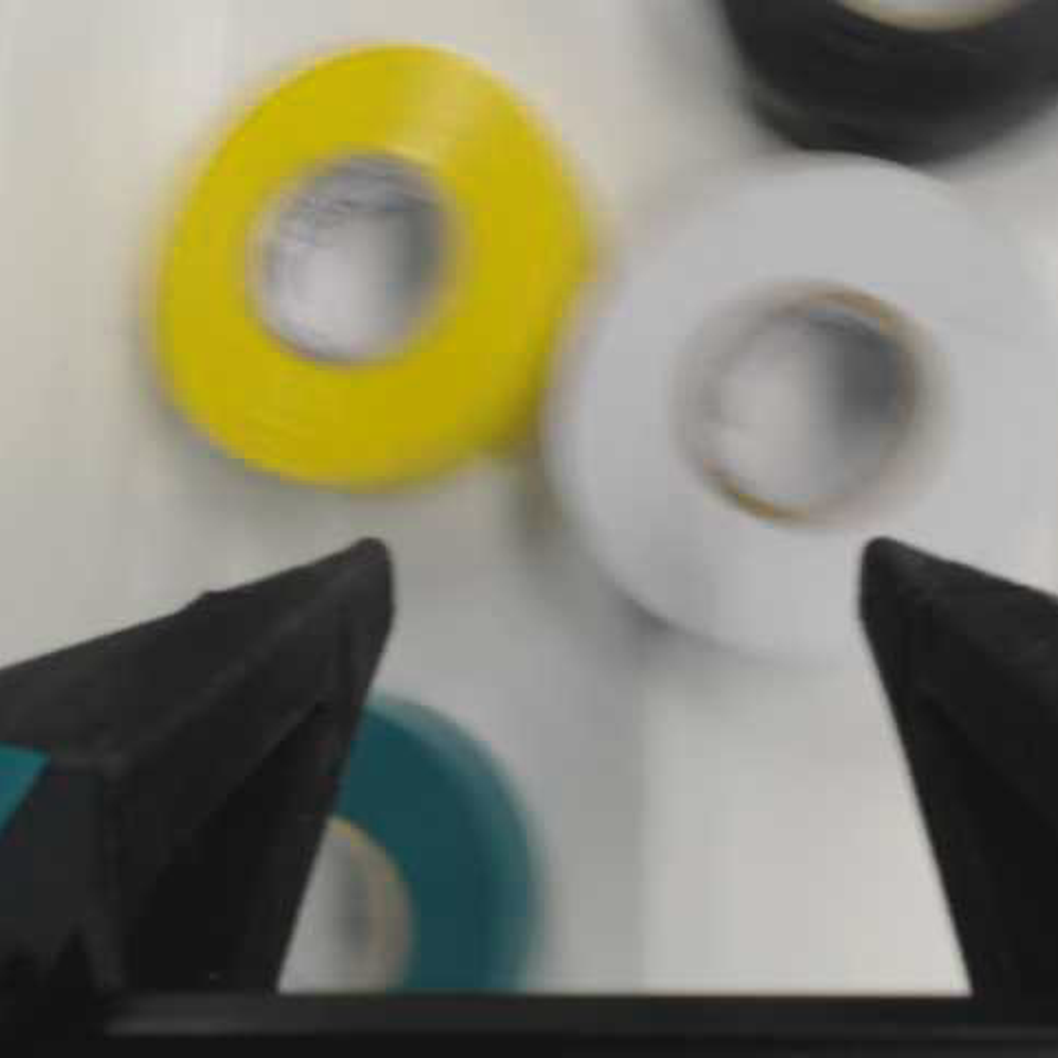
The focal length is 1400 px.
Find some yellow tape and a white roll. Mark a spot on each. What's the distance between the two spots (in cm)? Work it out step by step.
Yellow tape: pixel (452, 391), depth ≈ 21.4 cm
White roll: pixel (726, 463), depth ≈ 21.4 cm
Gap in the image plane ≈ 4.3 cm
Depth gap = 21.4 - 21.4 = 0.0 cm
Straight-line distance = sqrt(gap in the image plane^2 + depth gap^2) = sqrt(4.3^2 + 0.0^2) = 4.3 cm
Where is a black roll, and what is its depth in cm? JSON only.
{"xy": [840, 78], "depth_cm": 20.8}
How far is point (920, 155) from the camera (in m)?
0.217
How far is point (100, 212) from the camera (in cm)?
25.3
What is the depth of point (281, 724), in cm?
12.8
